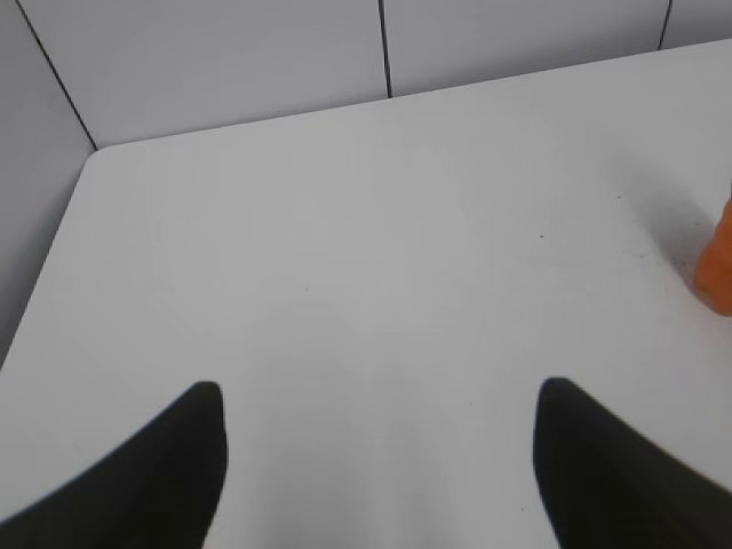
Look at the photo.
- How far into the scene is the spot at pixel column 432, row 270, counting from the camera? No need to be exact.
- ~48 centimetres
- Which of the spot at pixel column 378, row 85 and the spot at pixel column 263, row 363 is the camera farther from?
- the spot at pixel column 378, row 85
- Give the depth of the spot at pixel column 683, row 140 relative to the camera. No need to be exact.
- ~56 centimetres
